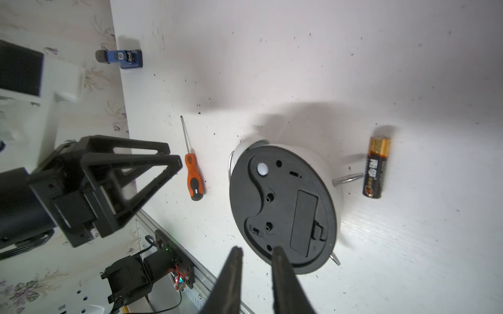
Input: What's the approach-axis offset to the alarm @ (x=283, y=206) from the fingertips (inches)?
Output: 2.5 inches.
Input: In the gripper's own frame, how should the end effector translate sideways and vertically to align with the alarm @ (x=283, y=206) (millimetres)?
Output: Right by 28 millimetres and down by 25 millimetres.
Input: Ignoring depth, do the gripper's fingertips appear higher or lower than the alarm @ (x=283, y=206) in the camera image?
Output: Lower.
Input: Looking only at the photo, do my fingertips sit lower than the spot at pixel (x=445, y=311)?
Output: No.
